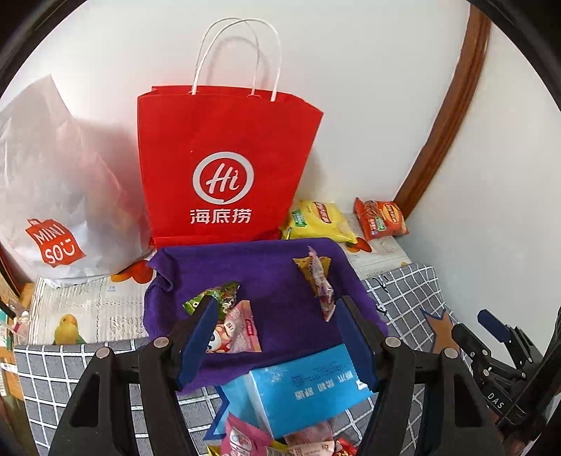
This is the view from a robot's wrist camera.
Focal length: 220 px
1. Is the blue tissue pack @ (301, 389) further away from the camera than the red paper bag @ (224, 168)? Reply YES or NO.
NO
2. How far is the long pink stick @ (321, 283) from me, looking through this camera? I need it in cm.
31.4 centimetres
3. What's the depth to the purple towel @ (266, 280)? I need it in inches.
14.2 inches
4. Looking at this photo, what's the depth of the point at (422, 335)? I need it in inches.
13.4 inches
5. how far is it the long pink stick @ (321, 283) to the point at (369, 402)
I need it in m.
0.209 metres
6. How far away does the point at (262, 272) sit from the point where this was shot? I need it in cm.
36.8 centimetres
